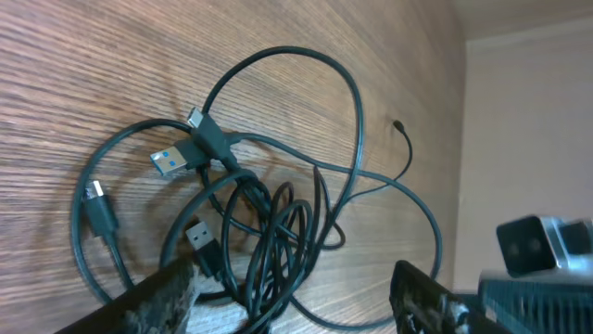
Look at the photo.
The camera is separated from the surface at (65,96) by 121 mm.
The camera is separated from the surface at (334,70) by 274 mm.
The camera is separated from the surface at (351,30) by 295 mm.
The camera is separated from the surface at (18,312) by 112 mm.
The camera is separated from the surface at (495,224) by 664 mm.
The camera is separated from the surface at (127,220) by 141 mm.
